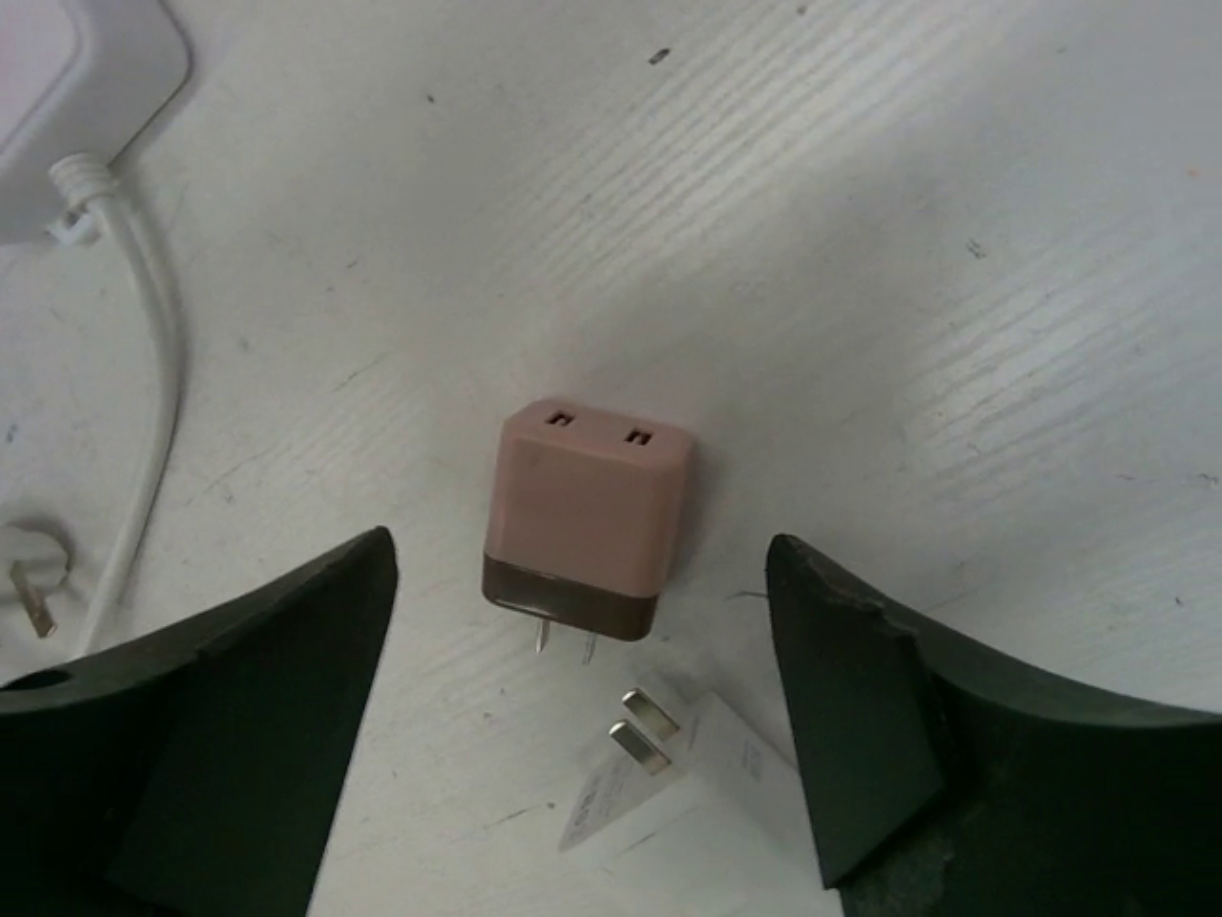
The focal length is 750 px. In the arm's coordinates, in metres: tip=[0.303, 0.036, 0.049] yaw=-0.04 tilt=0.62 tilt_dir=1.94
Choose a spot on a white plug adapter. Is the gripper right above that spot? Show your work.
White plug adapter: at (690, 826)
Where the gripper would land: (596, 531)
Error right in the image ≈ 0.024 m
Error up in the image ≈ -0.071 m
Image right, in the arm's axes = (cos(yaw), sin(yaw)) = (cos(-0.04), sin(-0.04)) = (0.999, -0.040)
Image up, in the arm's axes = (-sin(yaw), cos(yaw)) = (0.040, 0.999)
Move = error right × image right + error up × image up = 0.024 × (0.999, -0.040) + (-0.071) × (0.040, 0.999) = (0.021, -0.072) m
New position = tip + move = (0.303, 0.036) + (0.021, -0.072) = (0.324, -0.036) m
Length of the move = √(0.021² + (-0.072)²) = 0.075 m
Lined up (within 0.02 m)? 0.075 ≥ 0.02, so no
